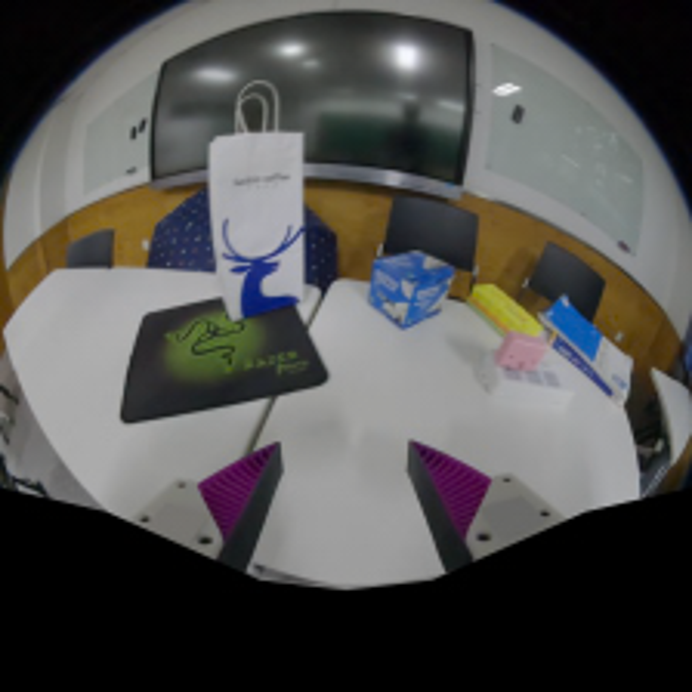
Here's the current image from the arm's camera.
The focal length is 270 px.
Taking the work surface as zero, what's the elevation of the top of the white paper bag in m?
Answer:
0.274 m.
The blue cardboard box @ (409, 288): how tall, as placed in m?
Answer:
0.091 m.
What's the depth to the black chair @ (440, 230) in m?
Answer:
1.083 m.
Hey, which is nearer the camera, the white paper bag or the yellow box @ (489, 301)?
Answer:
The white paper bag.
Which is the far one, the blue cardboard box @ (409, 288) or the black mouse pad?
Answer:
The blue cardboard box.
